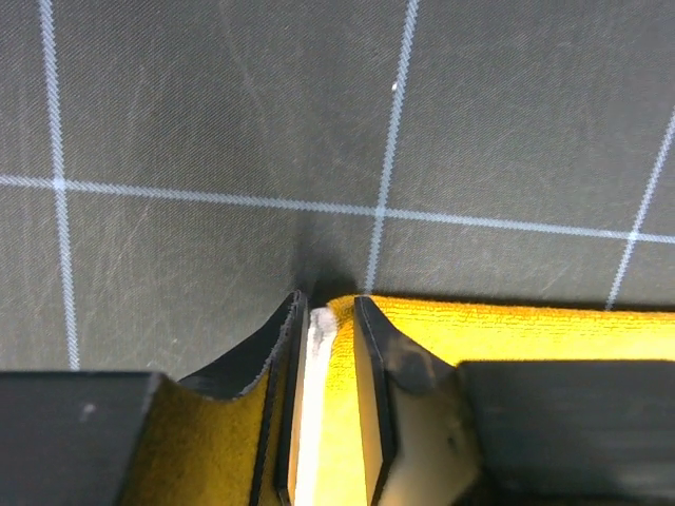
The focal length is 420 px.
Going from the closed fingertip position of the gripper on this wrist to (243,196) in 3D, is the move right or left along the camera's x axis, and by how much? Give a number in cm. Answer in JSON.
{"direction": "left", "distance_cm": 2.8}

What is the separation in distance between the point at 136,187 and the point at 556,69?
14.4 centimetres

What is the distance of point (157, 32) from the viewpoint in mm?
120

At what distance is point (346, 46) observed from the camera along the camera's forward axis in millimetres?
128

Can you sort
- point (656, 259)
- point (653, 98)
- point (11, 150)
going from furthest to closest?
point (656, 259)
point (653, 98)
point (11, 150)

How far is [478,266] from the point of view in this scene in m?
0.158

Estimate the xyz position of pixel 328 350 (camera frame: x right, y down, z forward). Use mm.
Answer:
(-4, 35, 151)

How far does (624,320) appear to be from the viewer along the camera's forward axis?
167 millimetres

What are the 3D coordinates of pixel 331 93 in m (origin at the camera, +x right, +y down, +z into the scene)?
(-0.002, -0.051, 0.131)

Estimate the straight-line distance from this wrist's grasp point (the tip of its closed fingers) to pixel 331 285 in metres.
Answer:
0.008

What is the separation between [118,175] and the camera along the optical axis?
131 millimetres

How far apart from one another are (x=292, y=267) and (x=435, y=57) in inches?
3.31

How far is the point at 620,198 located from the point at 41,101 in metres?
0.200

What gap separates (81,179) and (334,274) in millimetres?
88

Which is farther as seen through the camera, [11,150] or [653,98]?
[653,98]

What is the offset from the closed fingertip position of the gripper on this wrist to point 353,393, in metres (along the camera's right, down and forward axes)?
(0.009, 0.036, 0.012)

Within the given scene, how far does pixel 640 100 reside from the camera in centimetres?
14.5

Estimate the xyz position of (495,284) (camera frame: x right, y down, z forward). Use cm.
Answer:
(6.1, 1.1, 16.1)

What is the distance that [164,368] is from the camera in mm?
154

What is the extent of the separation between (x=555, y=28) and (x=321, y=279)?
0.115 m

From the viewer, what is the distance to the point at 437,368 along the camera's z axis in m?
0.081

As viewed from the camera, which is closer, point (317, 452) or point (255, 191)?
point (255, 191)

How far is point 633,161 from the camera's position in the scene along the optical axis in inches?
6.00

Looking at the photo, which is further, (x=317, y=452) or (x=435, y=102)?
(x=317, y=452)

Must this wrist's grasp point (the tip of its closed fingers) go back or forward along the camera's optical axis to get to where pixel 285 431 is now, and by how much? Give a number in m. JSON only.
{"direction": "back", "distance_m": 0.066}

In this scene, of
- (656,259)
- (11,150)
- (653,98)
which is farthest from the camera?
(656,259)

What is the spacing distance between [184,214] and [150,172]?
1.7cm
